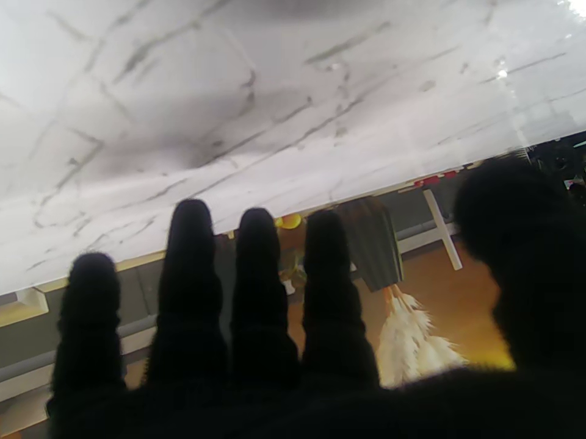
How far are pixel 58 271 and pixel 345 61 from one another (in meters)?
0.28

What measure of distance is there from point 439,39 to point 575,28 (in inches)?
2.84

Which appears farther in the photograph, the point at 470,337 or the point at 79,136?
the point at 470,337

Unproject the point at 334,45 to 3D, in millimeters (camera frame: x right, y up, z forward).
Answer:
(11, 49, 95)

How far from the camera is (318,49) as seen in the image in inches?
3.68

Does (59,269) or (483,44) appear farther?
(59,269)

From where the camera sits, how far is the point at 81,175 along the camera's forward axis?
0.12 m

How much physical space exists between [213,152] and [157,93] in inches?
2.00

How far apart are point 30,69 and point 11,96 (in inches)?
0.41

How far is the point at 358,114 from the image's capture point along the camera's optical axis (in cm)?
15.1

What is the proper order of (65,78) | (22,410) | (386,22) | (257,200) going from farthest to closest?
(22,410)
(257,200)
(386,22)
(65,78)

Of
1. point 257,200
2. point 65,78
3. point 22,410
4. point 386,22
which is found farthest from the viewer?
point 22,410

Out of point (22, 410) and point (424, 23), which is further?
point (22, 410)

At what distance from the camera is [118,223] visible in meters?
0.19

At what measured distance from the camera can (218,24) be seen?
7.2 centimetres

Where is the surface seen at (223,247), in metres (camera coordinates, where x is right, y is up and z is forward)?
(-0.122, -0.048, 0.573)

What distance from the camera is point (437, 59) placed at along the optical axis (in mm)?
124

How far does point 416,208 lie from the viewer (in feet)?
2.47

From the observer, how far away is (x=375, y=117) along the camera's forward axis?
162 millimetres

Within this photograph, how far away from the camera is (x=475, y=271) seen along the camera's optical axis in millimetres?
758

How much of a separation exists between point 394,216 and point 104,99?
70.5 centimetres

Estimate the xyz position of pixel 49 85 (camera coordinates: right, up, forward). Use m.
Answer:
(-0.055, 0.030, 0.071)

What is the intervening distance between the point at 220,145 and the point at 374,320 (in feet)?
2.02
